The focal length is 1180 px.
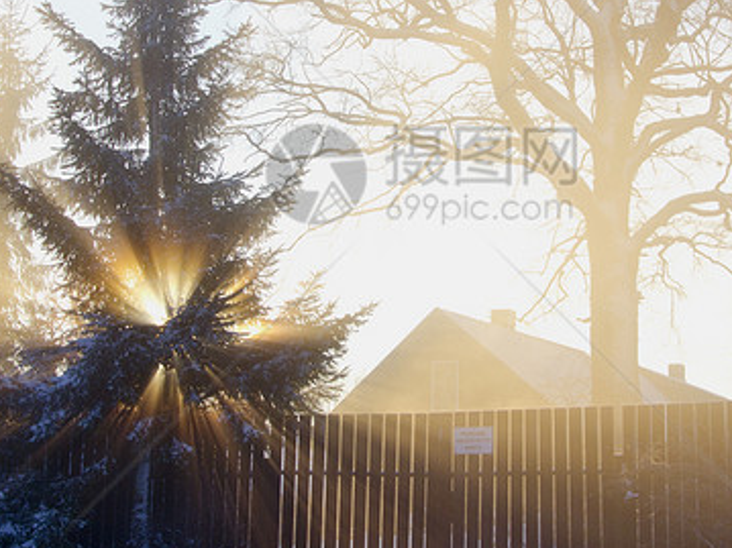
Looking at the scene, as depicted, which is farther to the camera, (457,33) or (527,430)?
(457,33)

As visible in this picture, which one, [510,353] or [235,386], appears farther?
[510,353]

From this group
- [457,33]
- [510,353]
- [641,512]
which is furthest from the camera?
[510,353]

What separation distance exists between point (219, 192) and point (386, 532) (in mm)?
3968

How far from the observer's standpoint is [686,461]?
36.0 feet

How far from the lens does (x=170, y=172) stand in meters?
13.1

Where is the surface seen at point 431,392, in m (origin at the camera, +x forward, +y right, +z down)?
(35.87, 1.98, 3.52)

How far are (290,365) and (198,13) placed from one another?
4433 millimetres

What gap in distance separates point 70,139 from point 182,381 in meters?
2.91

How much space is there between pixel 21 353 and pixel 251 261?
8.73 ft

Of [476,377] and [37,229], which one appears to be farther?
[476,377]

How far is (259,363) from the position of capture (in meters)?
12.0

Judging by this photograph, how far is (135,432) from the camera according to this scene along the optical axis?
12414mm

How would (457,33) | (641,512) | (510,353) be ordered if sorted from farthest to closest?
(510,353) → (457,33) → (641,512)

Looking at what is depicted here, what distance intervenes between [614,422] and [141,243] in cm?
519

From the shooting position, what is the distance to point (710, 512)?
35.6 ft

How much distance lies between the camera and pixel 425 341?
3628 centimetres

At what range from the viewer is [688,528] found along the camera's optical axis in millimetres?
10996

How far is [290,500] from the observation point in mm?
12580

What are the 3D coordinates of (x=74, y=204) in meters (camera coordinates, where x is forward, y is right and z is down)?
(13.14, -3.20, -0.77)

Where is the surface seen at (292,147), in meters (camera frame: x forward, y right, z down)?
(18.26, -1.13, -1.96)

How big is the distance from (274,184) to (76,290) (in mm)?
2403

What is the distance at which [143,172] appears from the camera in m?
12.9
